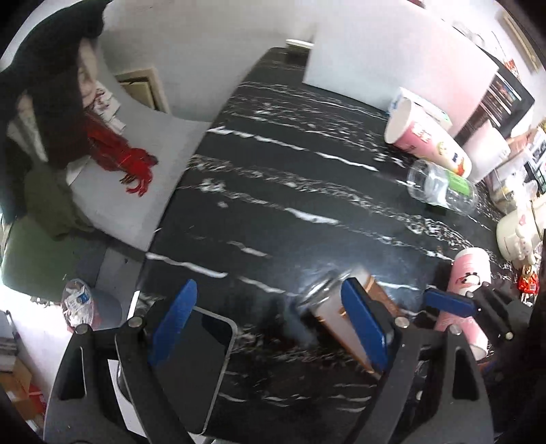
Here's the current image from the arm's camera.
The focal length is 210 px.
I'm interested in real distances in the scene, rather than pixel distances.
**Measure how far the point at (356, 324) and the point at (197, 229) are from each other.**
7.2 inches

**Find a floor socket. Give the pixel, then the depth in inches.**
Not in view

